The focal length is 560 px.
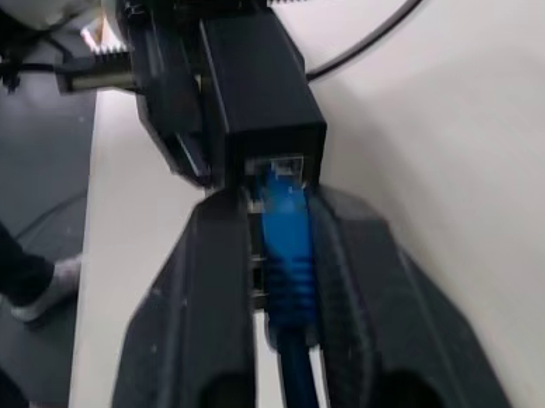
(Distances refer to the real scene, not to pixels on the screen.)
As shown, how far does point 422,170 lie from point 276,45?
174 millimetres

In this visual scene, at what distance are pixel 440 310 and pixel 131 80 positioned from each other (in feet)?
0.41

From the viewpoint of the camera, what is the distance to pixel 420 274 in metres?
0.07

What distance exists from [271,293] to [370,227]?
2.0 cm

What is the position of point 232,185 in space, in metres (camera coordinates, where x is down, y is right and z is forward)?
(-0.004, -0.009, 0.116)

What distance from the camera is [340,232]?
0.08 metres

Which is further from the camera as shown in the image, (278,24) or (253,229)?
(278,24)

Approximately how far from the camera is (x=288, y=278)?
8.9cm

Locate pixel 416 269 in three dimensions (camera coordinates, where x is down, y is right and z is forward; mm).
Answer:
(8, 19, 75)

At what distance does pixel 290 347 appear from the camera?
88mm

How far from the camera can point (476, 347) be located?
69mm

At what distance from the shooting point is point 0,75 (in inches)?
11.12

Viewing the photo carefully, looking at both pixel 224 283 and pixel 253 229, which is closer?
pixel 224 283

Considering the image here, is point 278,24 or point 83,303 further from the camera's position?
point 83,303

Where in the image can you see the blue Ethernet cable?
(284,244)

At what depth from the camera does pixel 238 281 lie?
0.07 m

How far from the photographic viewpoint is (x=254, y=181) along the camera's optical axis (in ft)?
0.38
